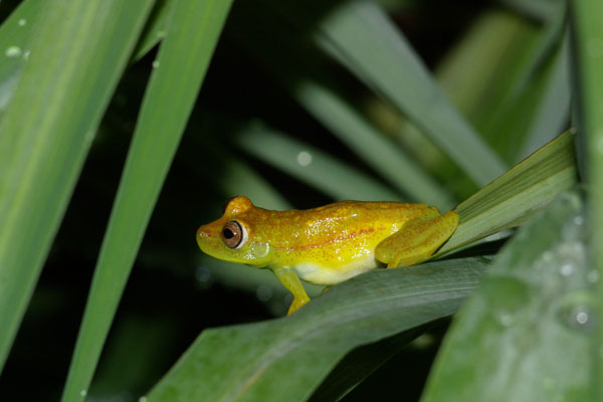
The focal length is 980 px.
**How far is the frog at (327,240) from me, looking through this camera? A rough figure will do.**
about 131mm

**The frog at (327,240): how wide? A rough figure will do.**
about 11mm

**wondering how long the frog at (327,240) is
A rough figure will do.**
about 34mm

